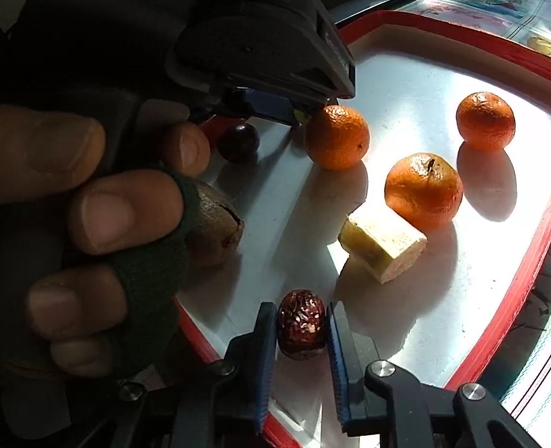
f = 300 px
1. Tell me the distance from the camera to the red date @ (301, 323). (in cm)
~10.7cm
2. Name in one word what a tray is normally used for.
Carrying
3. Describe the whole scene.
A hand holds a black gripper over a white tray with a red rim, and the gripper's jaws are on either side of a wrinkled, dark red item. Several round orange items, a pale yellow chunk and a small dark round item are also on the tray. Strong light casts clear shadows across the tray.
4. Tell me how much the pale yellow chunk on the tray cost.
I can't tell what the pale yellow chunk cost from a photo.
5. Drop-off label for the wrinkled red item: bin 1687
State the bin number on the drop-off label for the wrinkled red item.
The drop-off label says bin 1687.
